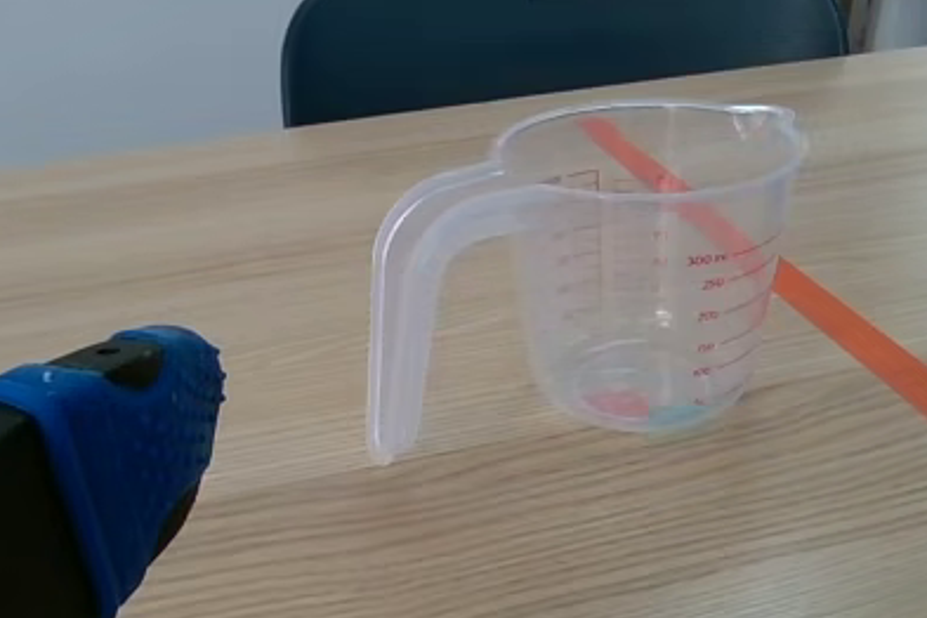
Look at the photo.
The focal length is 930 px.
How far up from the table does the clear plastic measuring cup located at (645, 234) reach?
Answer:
Around 8.5cm
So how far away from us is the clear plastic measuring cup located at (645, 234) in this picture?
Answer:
Around 24.9cm
